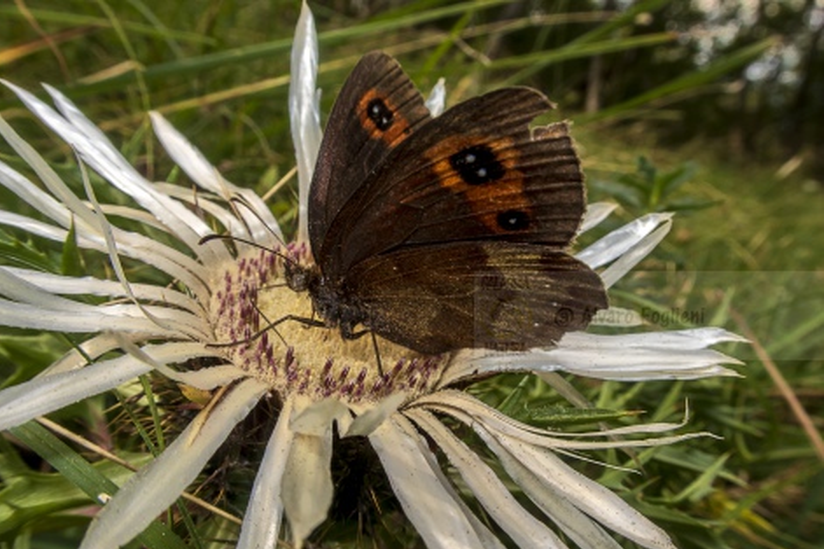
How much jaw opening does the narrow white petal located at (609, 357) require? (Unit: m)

0.003 meters

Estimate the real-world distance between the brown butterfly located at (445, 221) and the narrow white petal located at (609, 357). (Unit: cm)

1.6 centimeters

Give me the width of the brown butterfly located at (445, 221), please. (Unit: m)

0.024 meters

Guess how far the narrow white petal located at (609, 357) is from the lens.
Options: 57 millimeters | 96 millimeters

96 millimeters

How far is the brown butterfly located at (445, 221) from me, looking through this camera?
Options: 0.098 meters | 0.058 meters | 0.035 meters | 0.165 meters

0.098 meters

